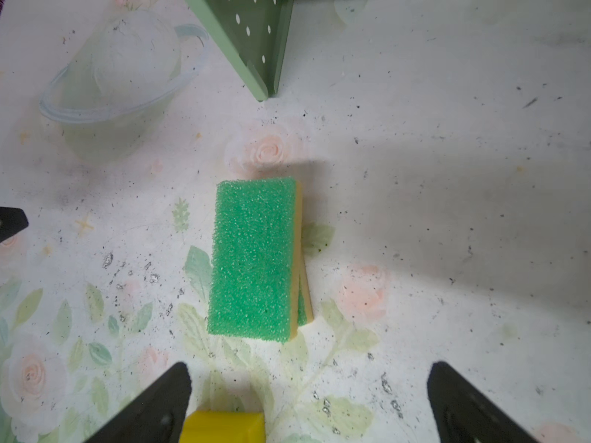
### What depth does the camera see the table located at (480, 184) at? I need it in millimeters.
189 mm

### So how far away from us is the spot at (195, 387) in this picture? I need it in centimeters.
23.6 cm

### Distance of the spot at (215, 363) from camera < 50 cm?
yes

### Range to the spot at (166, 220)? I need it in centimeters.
27.8 cm

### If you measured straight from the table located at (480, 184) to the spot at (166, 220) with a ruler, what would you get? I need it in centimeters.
29.9 cm

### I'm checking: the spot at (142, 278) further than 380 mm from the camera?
no

